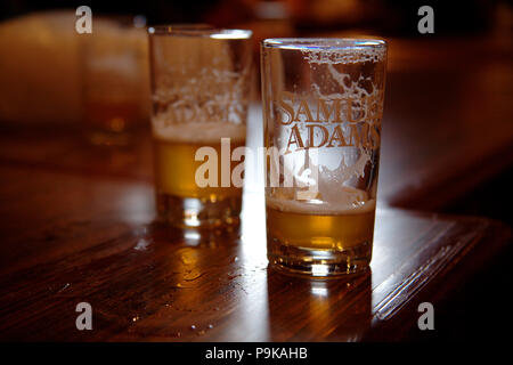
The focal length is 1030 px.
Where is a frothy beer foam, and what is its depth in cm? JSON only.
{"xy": [327, 208], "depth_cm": 48.9}
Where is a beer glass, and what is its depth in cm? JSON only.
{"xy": [320, 151], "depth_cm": 48.4}
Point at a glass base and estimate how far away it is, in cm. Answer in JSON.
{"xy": [318, 259], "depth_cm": 49.5}
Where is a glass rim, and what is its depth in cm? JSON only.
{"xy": [324, 43], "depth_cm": 48.7}
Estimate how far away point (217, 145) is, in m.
0.580
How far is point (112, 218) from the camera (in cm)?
60.6
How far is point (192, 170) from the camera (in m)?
0.583
